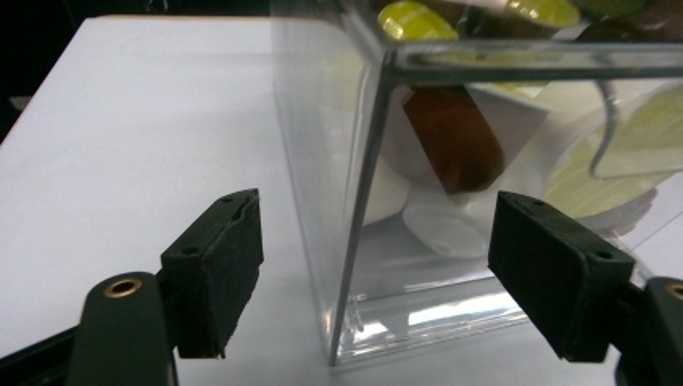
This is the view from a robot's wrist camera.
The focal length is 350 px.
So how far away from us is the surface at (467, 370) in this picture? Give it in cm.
approximately 18.4 centimeters

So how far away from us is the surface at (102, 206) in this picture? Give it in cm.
approximately 20.7 centimeters

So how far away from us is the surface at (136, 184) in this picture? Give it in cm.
approximately 22.5 centimeters

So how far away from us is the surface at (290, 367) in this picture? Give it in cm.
approximately 16.7 centimeters

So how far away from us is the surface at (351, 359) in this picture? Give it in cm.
approximately 17.5 centimeters

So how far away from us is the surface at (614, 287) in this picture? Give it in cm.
approximately 7.0 centimeters

